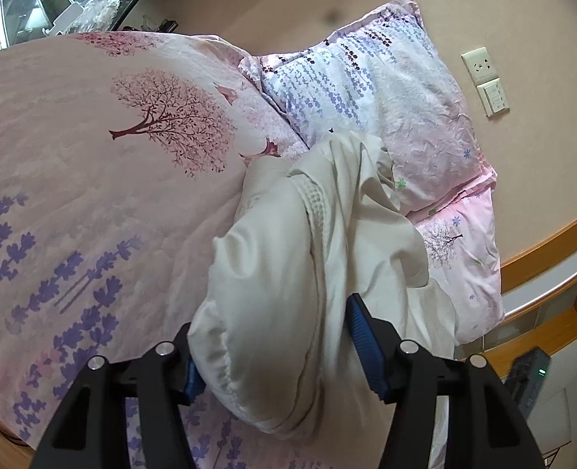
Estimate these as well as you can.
the spot at pixel 249,68 depth beyond the spot at pixel 343,377:
10 in.
depth reading for the spot at pixel 356,220:
6 in.
the spot at pixel 463,203/the spot at pixel 360,332 farther from lens:
The spot at pixel 463,203.
farther of the spot at pixel 440,217 and the spot at pixel 265,230:
The spot at pixel 440,217.
the spot at pixel 343,377 to the spot at pixel 265,230 straight line:
3 in.
